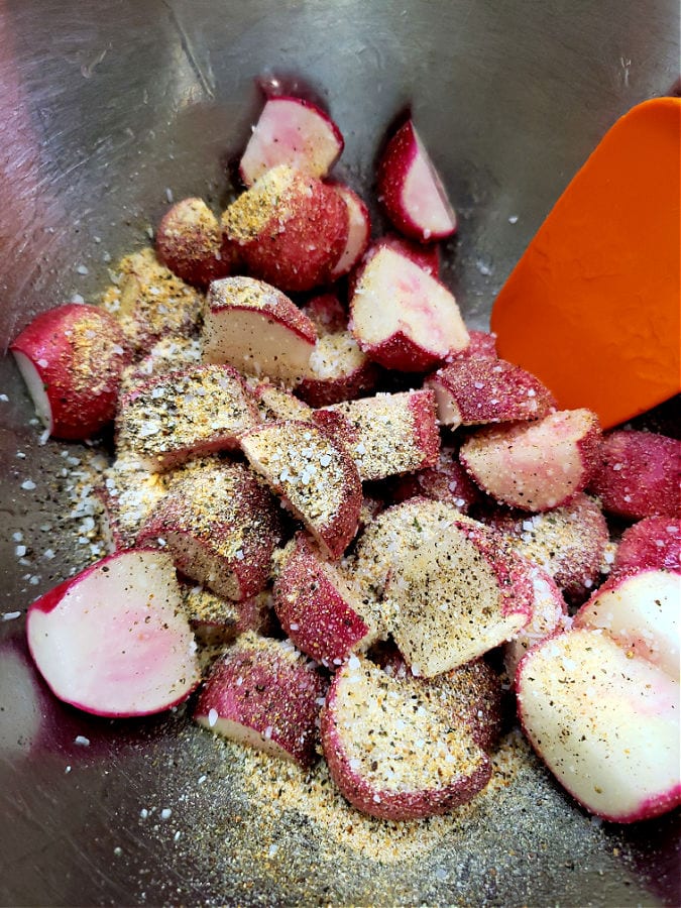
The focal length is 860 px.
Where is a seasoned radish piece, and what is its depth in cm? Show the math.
Position in the image: (115, 637)
Endpoints: (26, 618), (194, 653)
Span in the image = sqrt((194 - 26)**2 + (653 - 618)**2) = 172 px
Physical span ~ 2.9 cm
Depth = focal length * physical span / span in the image = 860 * 2.9 / 172 = 14.5 cm
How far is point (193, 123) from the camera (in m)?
0.186
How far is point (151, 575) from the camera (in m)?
0.150
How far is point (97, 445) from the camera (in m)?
0.172
